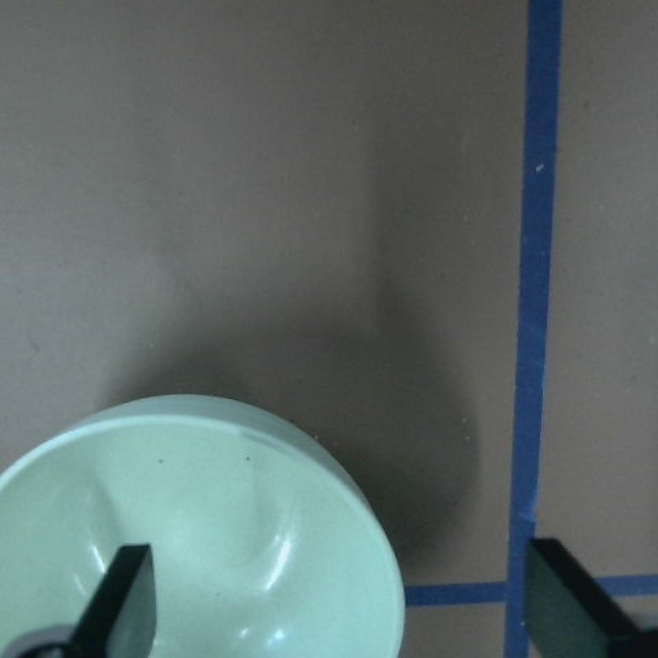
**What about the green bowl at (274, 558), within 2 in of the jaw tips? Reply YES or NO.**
NO.

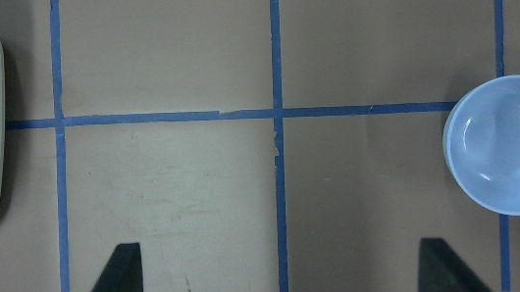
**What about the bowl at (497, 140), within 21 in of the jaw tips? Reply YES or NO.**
YES.

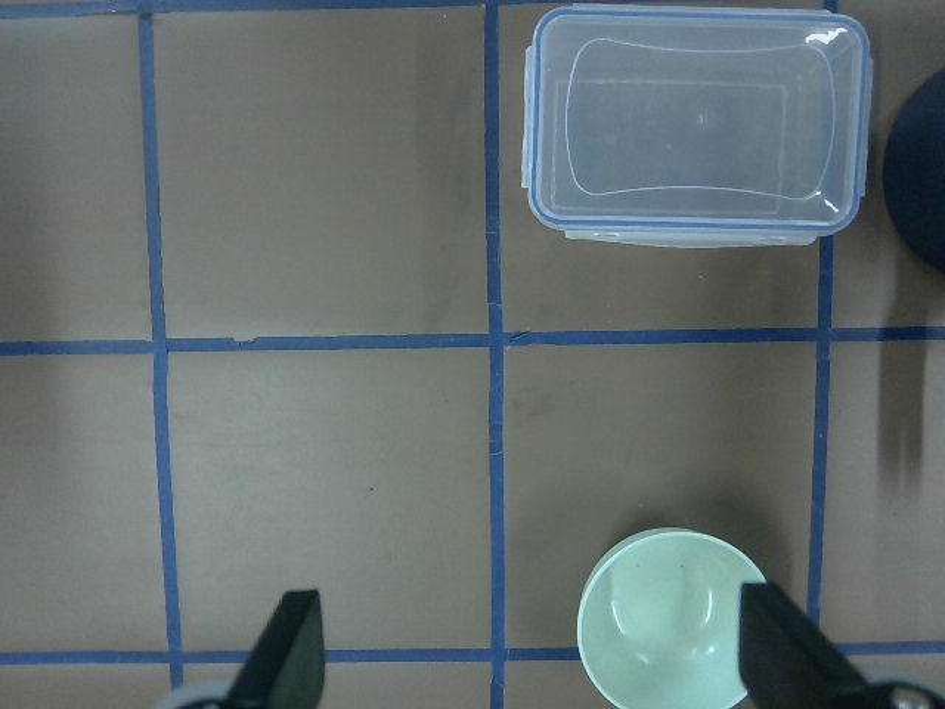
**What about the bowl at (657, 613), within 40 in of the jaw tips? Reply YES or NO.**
YES.

